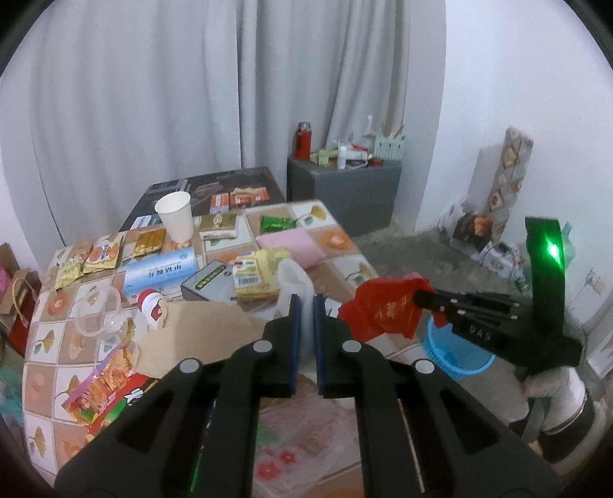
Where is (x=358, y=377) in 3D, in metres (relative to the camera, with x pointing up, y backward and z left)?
(-0.043, -0.066, -0.016)

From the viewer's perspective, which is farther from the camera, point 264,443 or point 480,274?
point 480,274

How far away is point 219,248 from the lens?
1.358ft

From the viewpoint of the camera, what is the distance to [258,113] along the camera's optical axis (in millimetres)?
922

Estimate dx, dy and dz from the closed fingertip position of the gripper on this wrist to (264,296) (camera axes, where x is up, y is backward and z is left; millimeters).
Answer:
(-28, -146, 53)

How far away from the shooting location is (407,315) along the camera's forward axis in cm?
21.0

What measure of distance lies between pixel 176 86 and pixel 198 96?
0.387 feet

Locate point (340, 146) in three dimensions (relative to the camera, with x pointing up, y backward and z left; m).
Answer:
(0.448, -1.007, -0.148)

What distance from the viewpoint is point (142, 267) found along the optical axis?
31.1 centimetres

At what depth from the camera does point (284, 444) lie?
0.148m

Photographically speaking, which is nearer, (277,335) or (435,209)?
(277,335)

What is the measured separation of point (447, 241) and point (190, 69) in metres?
1.680

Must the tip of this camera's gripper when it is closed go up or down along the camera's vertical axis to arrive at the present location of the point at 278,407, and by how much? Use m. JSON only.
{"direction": "down", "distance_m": 0.127}

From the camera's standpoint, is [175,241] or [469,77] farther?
[469,77]

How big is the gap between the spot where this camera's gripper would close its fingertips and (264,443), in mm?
142

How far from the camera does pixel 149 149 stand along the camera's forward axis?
2.630ft

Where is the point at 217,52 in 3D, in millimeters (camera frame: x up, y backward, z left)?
(769, -660, 364)

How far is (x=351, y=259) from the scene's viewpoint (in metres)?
0.405

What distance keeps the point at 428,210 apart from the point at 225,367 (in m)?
1.498

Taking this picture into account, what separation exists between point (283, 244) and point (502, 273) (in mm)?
1358

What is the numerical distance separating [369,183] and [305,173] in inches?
13.09

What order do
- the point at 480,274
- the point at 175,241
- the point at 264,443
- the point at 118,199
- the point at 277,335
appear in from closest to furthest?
the point at 277,335
the point at 264,443
the point at 175,241
the point at 118,199
the point at 480,274

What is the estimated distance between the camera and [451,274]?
1069 mm

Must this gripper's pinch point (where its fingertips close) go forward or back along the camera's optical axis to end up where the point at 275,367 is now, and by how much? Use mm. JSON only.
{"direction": "back", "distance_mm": 60}

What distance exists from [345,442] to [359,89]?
1457mm

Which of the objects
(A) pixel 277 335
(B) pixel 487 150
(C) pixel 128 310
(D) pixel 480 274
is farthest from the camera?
(B) pixel 487 150

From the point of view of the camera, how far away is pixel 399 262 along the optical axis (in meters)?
1.138
